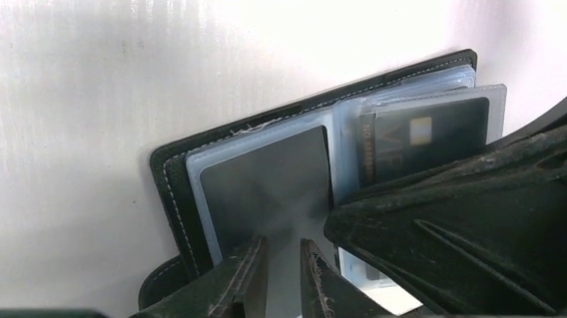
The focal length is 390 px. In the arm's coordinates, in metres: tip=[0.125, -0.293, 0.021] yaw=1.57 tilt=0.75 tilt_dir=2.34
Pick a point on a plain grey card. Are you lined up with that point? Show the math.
Plain grey card: pixel (270, 191)
Spot straight below the gripper: (271, 234)
Error right in the image: about -0.001 m
Error up in the image: about 0.019 m
Image right, in the arm's axes = (cos(yaw), sin(yaw)) = (cos(1.57), sin(1.57)) = (0.001, 1.000)
Image up, in the arm's axes = (-sin(yaw), cos(yaw)) = (-1.000, 0.001)
Move = error right * image right + error up * image up = -0.001 * (0.001, 1.000) + 0.019 * (-1.000, 0.001) = (-0.019, -0.001) m
New position = tip + move = (0.125, -0.293) + (-0.019, -0.001) = (0.106, -0.294) m
Distance to move = sqrt((-0.019)^2 + (-0.001)^2) = 0.019 m
Lined up (within 0.02 m)? 0.019 < 0.02, so yes
